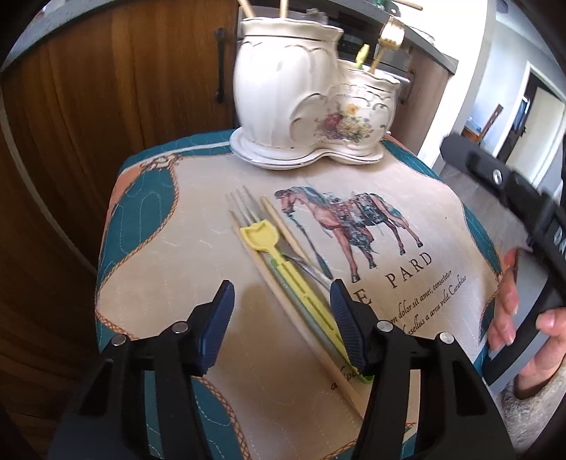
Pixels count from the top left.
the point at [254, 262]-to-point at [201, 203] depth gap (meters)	0.028
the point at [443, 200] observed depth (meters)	0.234
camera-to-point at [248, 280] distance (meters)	0.143
